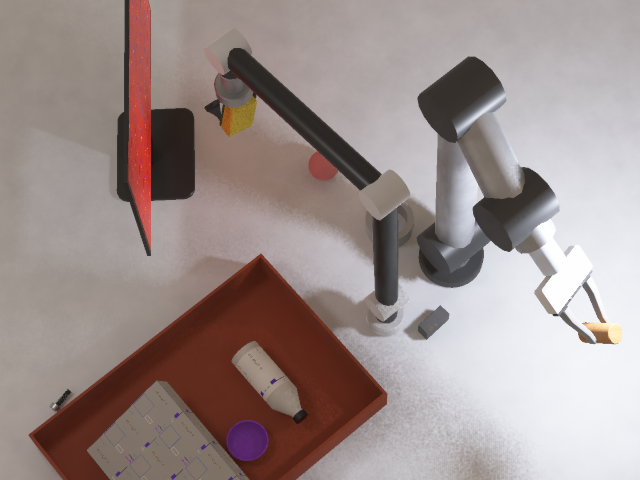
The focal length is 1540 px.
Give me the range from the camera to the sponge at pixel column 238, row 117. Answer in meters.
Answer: 3.12 m
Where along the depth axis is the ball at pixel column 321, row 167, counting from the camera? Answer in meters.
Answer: 3.29 m
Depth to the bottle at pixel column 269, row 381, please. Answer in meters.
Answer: 3.10 m
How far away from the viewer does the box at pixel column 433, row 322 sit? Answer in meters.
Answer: 3.17 m
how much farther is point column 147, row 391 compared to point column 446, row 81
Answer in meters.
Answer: 0.43 m
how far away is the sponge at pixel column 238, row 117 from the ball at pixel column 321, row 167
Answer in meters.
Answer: 0.26 m
